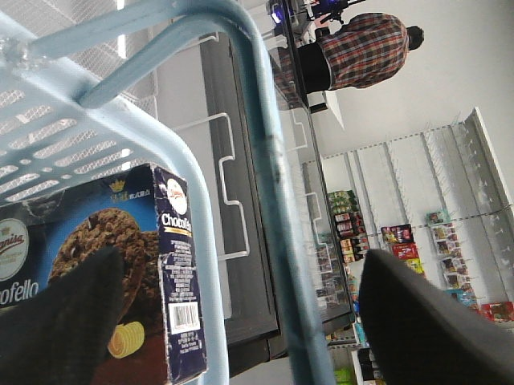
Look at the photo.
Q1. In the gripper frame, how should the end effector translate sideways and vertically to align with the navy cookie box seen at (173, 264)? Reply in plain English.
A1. The alignment correction needed for the navy cookie box seen at (173, 264) in the gripper's frame is 4.0 cm left and 5.6 cm down.

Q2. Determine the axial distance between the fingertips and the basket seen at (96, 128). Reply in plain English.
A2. Counting only the direction the gripper points, the basket seen at (96, 128) is ahead of the jaw tips by 12.7 cm.

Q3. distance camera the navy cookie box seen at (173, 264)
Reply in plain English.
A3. The navy cookie box seen at (173, 264) sits 22.2 cm from the camera.

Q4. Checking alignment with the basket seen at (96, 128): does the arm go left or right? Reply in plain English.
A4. To center on the basket seen at (96, 128), the arm must translate left.

